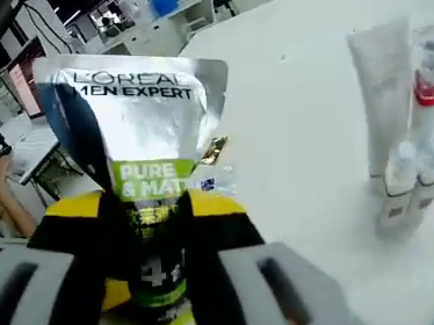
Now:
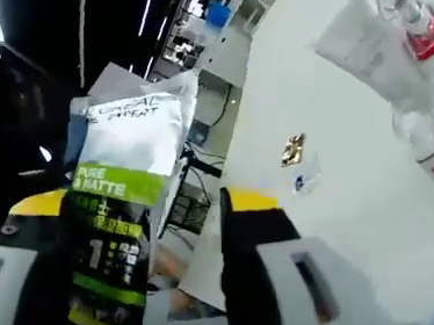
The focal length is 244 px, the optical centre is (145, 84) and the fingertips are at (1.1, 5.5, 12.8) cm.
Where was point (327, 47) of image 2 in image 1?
[361, 43]
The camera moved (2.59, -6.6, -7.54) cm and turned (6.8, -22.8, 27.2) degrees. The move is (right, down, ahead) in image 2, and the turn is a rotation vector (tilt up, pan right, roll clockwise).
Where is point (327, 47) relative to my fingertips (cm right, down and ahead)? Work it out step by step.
Match in image 1: (361, 43)
Lens distortion: too large to triangulate
Estimated depth ≈ 13.8 cm
Right of the camera ≈ 13.1 cm
Down from the camera ≈ -2.7 cm
Offset = (right, down, depth) − fingertips = (13.1, -2.7, 13.8) − (1.1, 5.5, 12.8) = (12.0, -8.2, 1.0) cm
Would the fingertips close on that exact spot? no
